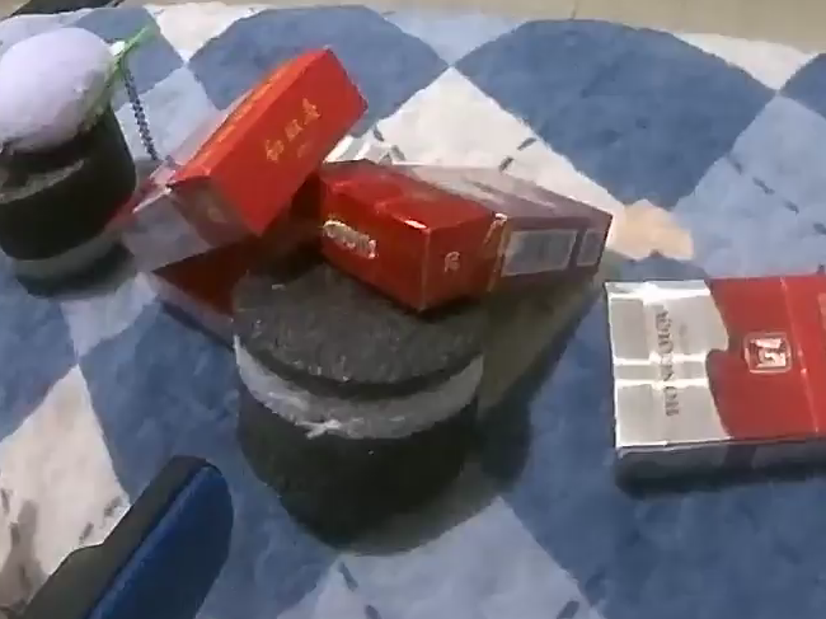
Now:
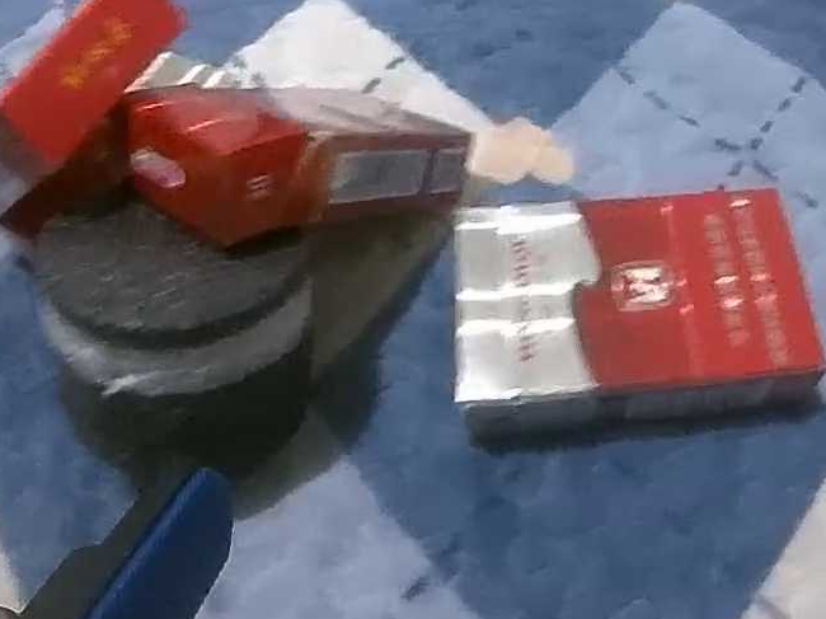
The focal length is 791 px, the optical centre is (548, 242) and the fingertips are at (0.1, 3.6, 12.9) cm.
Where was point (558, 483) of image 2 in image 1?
[690, 521]
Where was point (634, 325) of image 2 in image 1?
[761, 386]
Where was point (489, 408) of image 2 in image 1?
[641, 456]
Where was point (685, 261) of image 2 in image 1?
[802, 332]
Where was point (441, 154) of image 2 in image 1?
[587, 233]
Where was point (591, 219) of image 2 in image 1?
[719, 294]
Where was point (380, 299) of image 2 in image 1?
[526, 360]
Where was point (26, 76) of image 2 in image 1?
[229, 148]
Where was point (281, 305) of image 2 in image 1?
[467, 364]
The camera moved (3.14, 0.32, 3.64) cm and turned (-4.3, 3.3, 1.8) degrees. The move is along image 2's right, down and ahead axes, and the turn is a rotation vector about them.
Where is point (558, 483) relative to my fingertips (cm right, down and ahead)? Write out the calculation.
Match in image 1: (690, 521)
Lens distortion: too large to triangulate
Depth: about 21.6 cm
Right of the camera: about 0.3 cm
Down from the camera: about 6.8 cm
Offset = (right, down, depth) - fingertips = (0.3, 6.8, 21.6) - (0.1, 3.6, 12.9) = (0.2, 3.2, 8.7) cm
Would the fingertips close on that exact spot? no
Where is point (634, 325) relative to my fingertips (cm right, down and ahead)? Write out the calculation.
Match in image 1: (761, 386)
Lens distortion: too large to triangulate
Depth: about 21.6 cm
Right of the camera = (x - centre x) * depth / focal length = (634 - 548) * 21.6 / 791 = 2.3 cm
Down from the camera = (y - centre y) * depth / focal length = (325 - 242) * 21.6 / 791 = 2.3 cm
Offset = (right, down, depth) - fingertips = (2.3, 2.3, 21.6) - (0.1, 3.6, 12.9) = (2.2, -1.3, 8.7) cm
Would the fingertips close on that exact spot? no
